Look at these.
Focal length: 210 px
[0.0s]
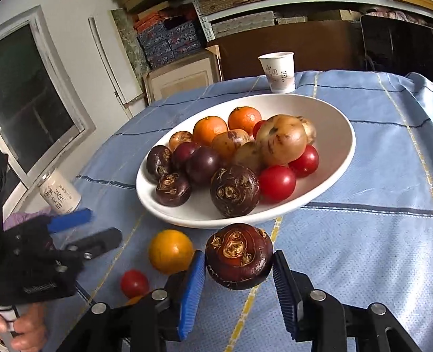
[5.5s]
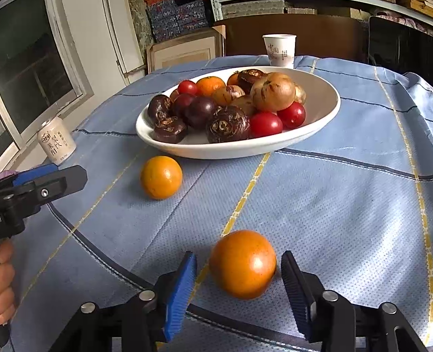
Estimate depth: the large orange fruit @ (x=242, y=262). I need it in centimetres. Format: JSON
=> {"estimate_cm": 9.3}
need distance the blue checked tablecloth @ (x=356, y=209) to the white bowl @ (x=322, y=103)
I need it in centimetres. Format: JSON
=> {"estimate_cm": 14.8}
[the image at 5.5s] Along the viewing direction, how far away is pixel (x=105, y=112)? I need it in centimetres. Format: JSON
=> {"estimate_cm": 46.6}
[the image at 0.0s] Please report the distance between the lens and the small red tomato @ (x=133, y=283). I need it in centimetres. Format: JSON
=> {"estimate_cm": 14.4}
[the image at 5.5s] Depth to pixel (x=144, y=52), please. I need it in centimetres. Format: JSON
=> {"estimate_cm": 141.7}
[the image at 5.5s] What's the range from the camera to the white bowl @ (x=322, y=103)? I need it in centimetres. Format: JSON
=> {"estimate_cm": 22.3}
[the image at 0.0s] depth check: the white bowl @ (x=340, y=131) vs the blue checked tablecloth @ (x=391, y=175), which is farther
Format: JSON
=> {"estimate": "white bowl"}
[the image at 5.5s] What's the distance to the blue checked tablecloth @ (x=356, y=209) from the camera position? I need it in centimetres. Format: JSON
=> {"estimate_cm": 13.4}
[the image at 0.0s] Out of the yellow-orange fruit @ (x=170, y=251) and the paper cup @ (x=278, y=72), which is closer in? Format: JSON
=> {"estimate": "yellow-orange fruit"}
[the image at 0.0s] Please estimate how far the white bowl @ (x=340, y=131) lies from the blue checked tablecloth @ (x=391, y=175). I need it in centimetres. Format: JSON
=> {"estimate_cm": 7.4}
